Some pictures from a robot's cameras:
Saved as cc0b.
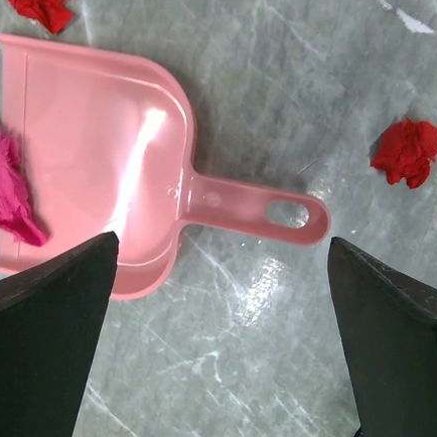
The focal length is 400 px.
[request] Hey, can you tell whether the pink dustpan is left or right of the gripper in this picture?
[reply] Left.
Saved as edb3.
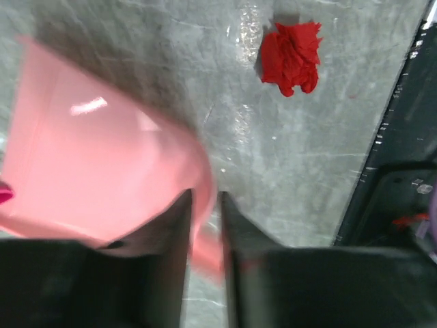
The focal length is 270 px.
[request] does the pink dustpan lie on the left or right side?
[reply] Left.
